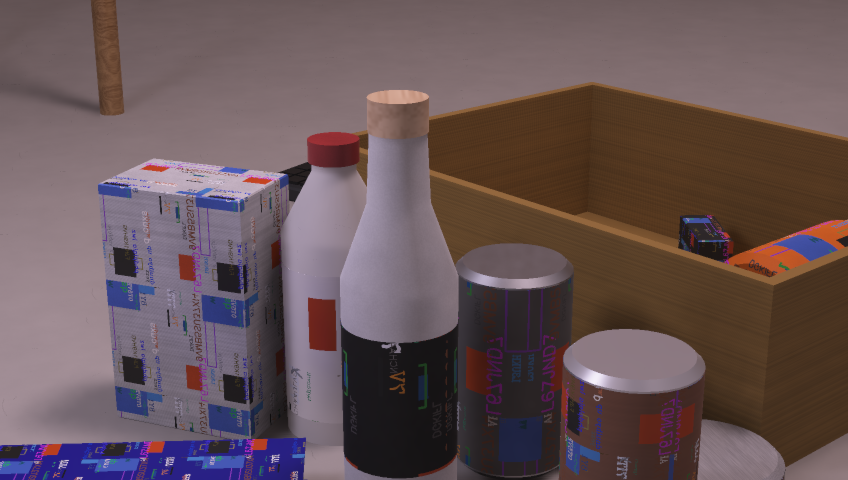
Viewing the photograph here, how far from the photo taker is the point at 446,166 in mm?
1079

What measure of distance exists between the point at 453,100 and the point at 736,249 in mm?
612

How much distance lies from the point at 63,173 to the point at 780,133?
706 mm

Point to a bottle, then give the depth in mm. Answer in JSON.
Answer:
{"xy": [399, 310], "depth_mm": 649}

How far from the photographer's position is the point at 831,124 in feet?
4.992

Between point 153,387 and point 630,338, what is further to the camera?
point 153,387

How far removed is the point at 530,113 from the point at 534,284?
434mm

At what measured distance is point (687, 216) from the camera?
1.070 m

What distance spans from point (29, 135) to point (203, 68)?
38.0cm

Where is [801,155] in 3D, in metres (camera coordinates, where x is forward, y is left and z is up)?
(1.026, -0.290, 0.065)

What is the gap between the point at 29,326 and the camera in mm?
969

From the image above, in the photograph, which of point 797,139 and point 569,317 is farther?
point 797,139

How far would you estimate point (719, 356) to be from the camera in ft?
2.469

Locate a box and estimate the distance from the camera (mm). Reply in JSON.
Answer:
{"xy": [196, 295], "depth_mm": 780}

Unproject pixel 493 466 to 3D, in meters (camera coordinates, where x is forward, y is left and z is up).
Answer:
(0.752, -0.039, -0.127)

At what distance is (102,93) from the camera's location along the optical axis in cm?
155.9

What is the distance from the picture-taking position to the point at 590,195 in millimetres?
1204

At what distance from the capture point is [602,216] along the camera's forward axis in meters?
1.198

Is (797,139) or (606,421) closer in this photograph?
(606,421)
